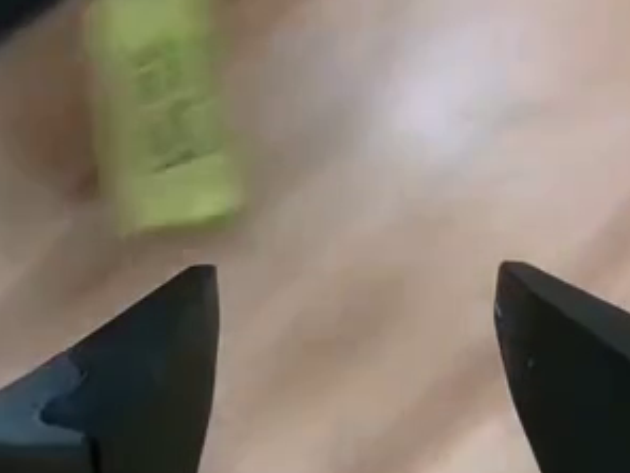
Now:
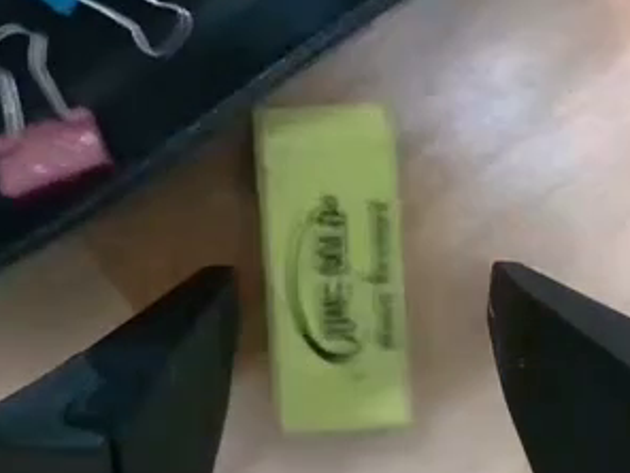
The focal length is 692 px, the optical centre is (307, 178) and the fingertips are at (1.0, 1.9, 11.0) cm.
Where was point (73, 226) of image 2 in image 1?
out of view
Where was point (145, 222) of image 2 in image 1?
[4, 83]
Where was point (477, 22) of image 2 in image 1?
out of view
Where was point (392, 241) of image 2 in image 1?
[203, 73]
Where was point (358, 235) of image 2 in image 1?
[174, 72]
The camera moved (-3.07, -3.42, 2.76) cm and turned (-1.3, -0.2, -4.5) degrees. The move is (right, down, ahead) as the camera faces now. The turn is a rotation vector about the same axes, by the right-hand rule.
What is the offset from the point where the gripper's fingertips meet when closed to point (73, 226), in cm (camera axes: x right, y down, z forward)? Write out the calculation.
Same point in image 1: out of view, so can't triangulate
Depth by eye ≈ 10.1 cm
Right of the camera = (x − centre x) × depth ÷ focal length = (73 − 307) × 10.1 ÷ 692 = -3.4 cm
Down from the camera = (y − centre y) × depth ÷ focal length = (226 − 178) × 10.1 ÷ 692 = 0.7 cm
From the fingertips = (right, down, depth) − fingertips = (-3.4, 0.7, 10.1) − (1.0, 1.9, 11.0) = (-4.4, -1.2, -0.9) cm
If I closed now, would that point be between the fingertips? maybe
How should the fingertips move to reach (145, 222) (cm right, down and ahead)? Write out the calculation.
Same point in image 1: (4, 83)
Lens distortion: small
Without the rotation = (4, 83) rotated by (1.3, 0.2, 4.5) degrees = (15, 44)
Parallax in y = 44 − 222 = -178 px
Pixels from centre = 44 − 178 = -134 px
Depth = (focal length × move down − pixels from centre × move ahead) ÷ parallax = (692 × (-3.42) − (-134) × 2.76) ÷ (-178) = (-2366.64 − (-369.84)) ÷ (-178) = -1996.8 ÷ (-178) = 11.2 cm
Right of the camera = (x − centre x) × depth ÷ focal length = (145 − 307) × 11.2 ÷ 692 = -2.6 cm
Down from the camera = (y − centre y) × depth ÷ focal length = (222 − 178) × 11.2 ÷ 692 = 0.7 cm
From the fingertips = (right, down, depth) − fingertips = (-2.6, 0.7, 11.2) − (1.0, 1.9, 11.0) = (-3.6, -1.2, 0.2) cm
If I closed now, would that point be between the fingertips? maybe
